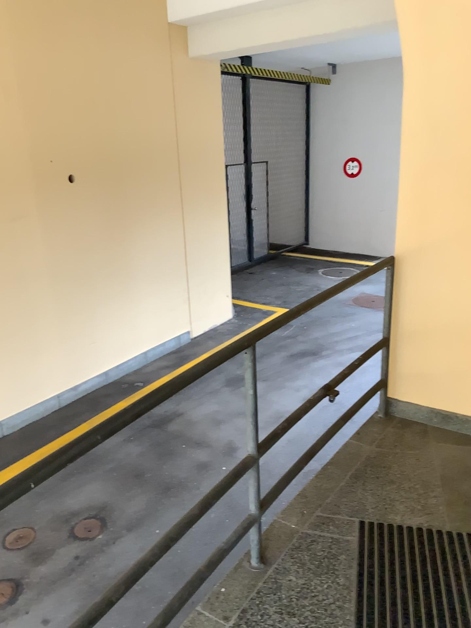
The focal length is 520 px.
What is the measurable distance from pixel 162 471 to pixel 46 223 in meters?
2.46

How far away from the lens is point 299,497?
7.73 feet

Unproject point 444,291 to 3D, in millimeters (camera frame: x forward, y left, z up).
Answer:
(2730, -1096, 79)

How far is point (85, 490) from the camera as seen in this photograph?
12.8 feet

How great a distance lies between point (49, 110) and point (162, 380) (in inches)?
159

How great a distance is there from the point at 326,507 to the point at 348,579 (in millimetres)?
393

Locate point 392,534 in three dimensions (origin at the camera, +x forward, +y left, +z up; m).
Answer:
(2.11, -0.64, -0.92)

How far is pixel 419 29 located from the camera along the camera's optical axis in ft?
8.02

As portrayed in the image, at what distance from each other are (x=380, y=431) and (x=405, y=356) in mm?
444

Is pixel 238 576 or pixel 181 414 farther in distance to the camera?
pixel 181 414

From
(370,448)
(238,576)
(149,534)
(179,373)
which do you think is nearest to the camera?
(179,373)

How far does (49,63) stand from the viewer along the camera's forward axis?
179 inches

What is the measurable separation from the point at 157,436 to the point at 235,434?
0.69 metres

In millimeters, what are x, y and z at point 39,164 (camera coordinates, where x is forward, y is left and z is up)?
(4625, 1730, 1265)

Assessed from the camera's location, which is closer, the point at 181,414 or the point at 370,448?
the point at 370,448

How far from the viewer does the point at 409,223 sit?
8.84ft

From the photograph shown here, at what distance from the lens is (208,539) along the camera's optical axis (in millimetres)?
3061

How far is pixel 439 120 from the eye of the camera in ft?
8.21

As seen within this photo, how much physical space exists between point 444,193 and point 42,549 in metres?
3.18

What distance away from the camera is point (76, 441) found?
1142 millimetres

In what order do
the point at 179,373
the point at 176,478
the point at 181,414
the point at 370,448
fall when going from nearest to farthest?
the point at 179,373
the point at 370,448
the point at 176,478
the point at 181,414

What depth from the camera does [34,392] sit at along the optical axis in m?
4.93

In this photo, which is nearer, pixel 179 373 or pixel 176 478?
pixel 179 373
